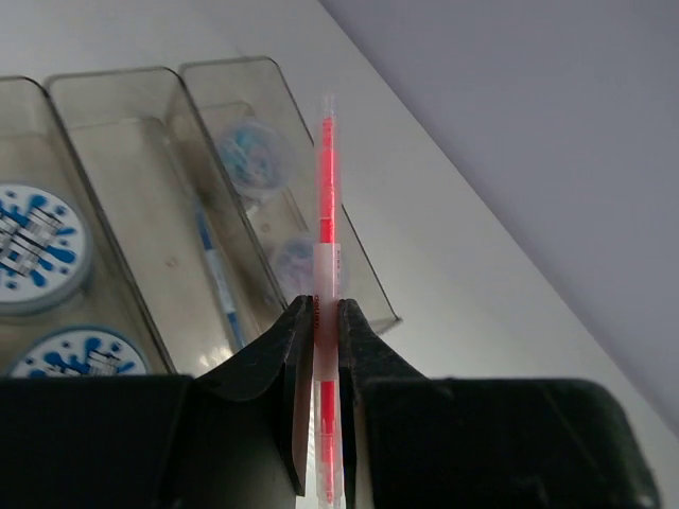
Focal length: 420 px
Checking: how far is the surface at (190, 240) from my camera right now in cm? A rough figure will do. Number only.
31
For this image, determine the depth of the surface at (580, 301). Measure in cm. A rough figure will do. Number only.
53
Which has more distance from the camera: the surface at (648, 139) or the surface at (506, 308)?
surface at (506, 308)
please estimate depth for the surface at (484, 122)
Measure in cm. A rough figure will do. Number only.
44
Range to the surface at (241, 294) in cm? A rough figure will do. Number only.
32
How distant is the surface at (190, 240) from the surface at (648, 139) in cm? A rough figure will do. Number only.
40
